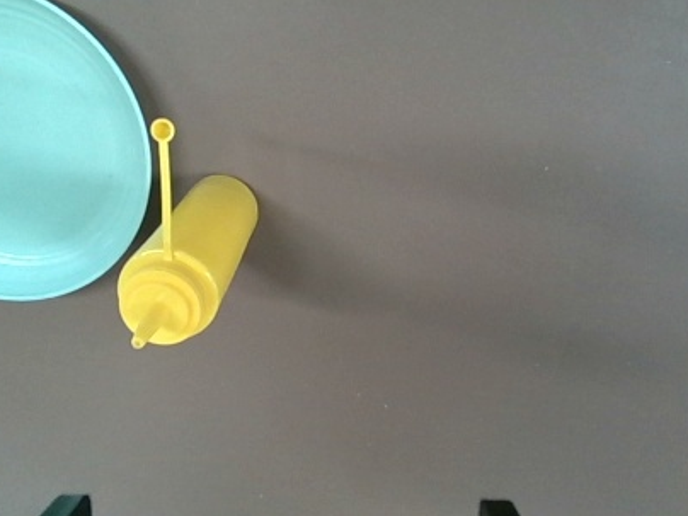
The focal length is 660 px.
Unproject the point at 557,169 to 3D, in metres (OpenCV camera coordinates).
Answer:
(0.136, -0.056, 0.421)

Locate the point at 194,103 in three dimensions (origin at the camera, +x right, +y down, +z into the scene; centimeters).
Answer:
(-9.3, -9.6, 41.0)

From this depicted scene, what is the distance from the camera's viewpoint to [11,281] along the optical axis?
436 mm

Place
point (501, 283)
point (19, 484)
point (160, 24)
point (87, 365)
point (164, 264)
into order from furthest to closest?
point (19, 484) → point (87, 365) → point (501, 283) → point (160, 24) → point (164, 264)

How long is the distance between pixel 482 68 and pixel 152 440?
14.11 inches

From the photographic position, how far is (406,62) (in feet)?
1.312

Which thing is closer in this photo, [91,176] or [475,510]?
[91,176]

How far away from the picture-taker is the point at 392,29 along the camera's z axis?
394mm

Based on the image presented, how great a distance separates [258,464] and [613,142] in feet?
1.128

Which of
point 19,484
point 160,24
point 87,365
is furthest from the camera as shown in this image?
point 19,484

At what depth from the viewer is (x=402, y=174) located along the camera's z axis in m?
0.424

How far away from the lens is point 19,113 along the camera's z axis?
1.338 ft

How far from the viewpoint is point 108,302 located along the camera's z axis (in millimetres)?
460

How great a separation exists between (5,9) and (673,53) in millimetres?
394

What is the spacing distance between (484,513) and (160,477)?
1.421ft

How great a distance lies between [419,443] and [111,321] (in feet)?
0.804

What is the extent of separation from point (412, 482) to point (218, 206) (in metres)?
0.276

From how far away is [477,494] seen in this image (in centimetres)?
51.4

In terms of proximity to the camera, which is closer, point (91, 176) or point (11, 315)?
point (91, 176)

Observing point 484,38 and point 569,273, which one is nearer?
point 484,38

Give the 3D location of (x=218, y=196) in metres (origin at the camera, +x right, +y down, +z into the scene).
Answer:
(-0.073, -0.036, 0.387)

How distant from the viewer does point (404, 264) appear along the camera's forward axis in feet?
1.460

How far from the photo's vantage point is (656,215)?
0.431 metres
